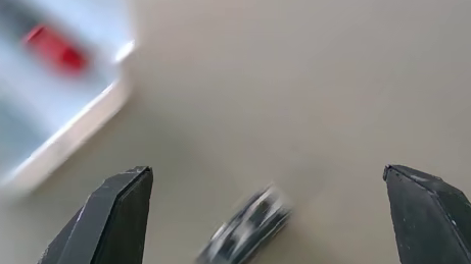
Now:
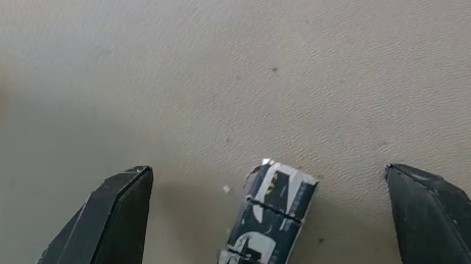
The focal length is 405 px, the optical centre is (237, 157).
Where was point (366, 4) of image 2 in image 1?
[346, 124]
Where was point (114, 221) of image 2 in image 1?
on the gripper
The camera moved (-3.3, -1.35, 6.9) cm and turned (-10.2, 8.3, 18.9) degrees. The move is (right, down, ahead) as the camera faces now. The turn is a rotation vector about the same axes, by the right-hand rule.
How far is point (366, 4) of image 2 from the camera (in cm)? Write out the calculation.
Same point in image 1: (346, 124)
Lens distortion: small
Without the rotation = (346, 124) rotated by (10.2, -8.3, -18.9) degrees = (260, 28)
Disparity in x = 260 - 366 = -106 px
Pixels from centre = 260 - 237 = 23 px
Depth = (focal length * move right - pixels from centre * move ahead) / disparity = (405 * (-3.3) - 23 * 6.9) / (-106) = (-1336.5 - 158.7) / (-106) = -1495.2 / (-106) = 14.1 cm
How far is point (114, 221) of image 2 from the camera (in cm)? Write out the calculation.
Same point in image 1: it moves with the camera, so can't triangulate
Depth: about 9.5 cm
